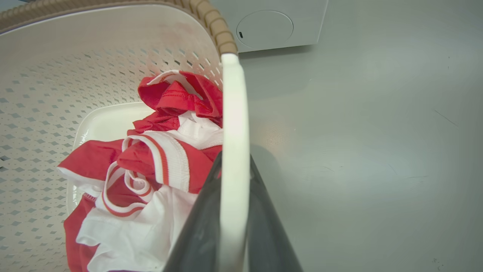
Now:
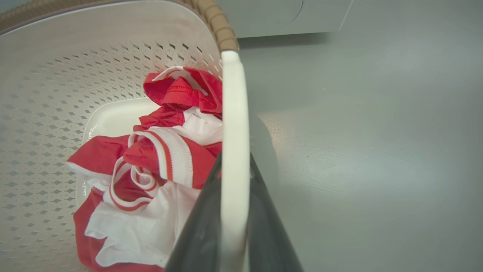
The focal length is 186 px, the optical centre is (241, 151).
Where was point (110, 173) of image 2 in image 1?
[103, 178]
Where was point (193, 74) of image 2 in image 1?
[189, 78]
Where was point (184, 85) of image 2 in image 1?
[179, 89]
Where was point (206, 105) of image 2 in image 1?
[201, 110]
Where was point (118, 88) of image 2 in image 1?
[111, 93]
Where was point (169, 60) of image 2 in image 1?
[165, 65]
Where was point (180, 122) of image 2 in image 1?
[175, 126]
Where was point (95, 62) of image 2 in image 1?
[88, 66]
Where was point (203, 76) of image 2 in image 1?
[199, 80]
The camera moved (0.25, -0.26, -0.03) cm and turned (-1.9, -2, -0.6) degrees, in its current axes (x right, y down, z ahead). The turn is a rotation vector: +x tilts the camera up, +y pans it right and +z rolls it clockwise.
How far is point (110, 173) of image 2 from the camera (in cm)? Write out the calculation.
Same point in image 1: (103, 178)
Lens distortion: small
With the camera's turn undone = (103, 178) rotated by (1.9, 2, 0.6) degrees = (113, 170)
Shift in x = 113 - 110 = 3 px, too small to triangulate
Estimated depth ≈ 15.8 cm
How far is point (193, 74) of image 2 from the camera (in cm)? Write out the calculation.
Same point in image 1: (189, 78)
Lens distortion: small
With the camera's turn undone = (189, 78) rotated by (1.9, 2, 0.6) degrees = (196, 71)
Shift in x = 196 - 193 = 3 px, too small to triangulate
Estimated depth ≈ 16.9 cm
